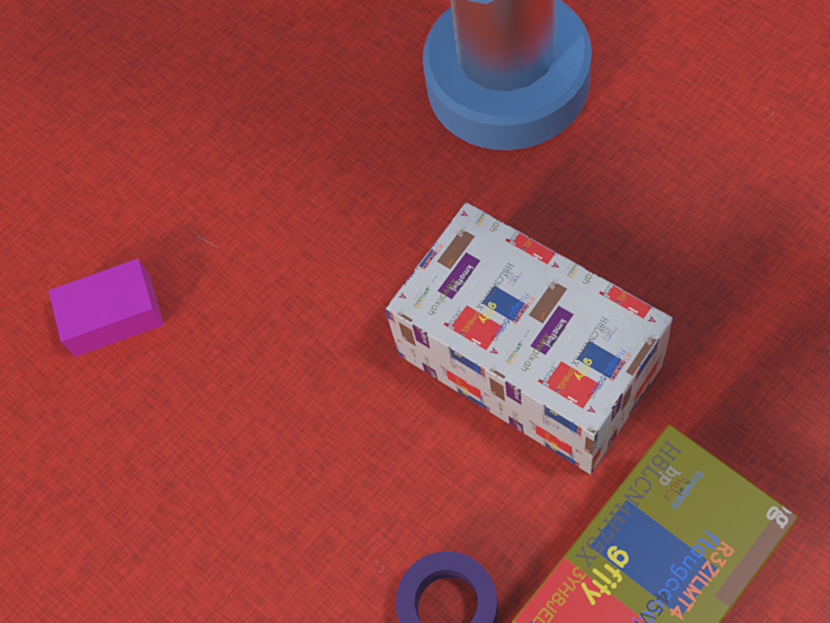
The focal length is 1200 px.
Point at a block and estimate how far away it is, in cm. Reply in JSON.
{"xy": [105, 307], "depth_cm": 68.6}
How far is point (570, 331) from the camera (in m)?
0.604
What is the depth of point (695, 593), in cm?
54.9
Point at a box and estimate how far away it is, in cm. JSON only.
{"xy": [529, 335], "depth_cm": 60.6}
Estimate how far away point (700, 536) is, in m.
0.559
